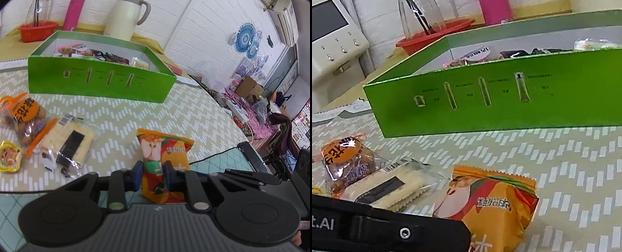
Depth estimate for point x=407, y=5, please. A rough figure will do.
About 0.70 metres.
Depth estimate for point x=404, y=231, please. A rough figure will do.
About 0.12 metres.
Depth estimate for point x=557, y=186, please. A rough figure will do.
About 0.22 metres.
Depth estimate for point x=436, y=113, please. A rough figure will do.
About 0.34 metres.
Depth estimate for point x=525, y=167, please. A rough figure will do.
About 0.25 metres.
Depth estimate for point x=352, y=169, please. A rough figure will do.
About 0.29 metres.
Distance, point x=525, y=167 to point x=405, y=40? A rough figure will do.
About 0.58 metres.
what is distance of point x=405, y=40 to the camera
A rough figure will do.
About 0.75 metres.
